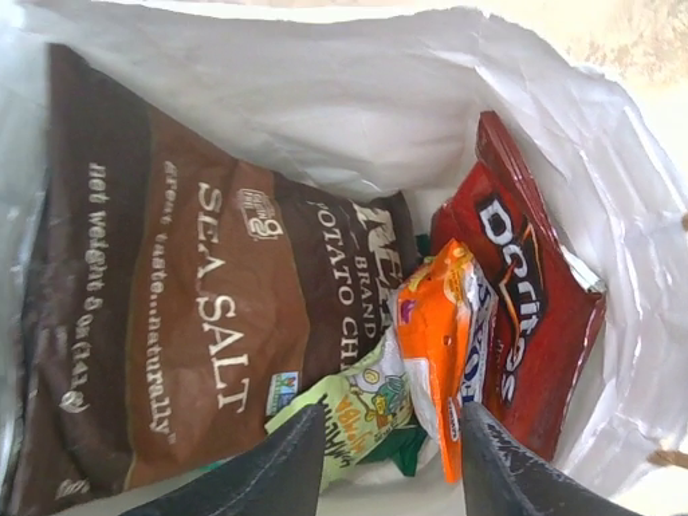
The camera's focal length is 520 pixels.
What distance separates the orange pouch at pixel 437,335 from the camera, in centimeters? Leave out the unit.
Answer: 27.8
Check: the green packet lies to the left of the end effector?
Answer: Yes.
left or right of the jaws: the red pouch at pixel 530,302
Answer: right
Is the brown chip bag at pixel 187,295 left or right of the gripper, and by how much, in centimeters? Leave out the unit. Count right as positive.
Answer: -10.4
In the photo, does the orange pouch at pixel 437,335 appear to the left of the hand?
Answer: No.
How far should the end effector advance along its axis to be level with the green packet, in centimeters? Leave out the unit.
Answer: 8.9
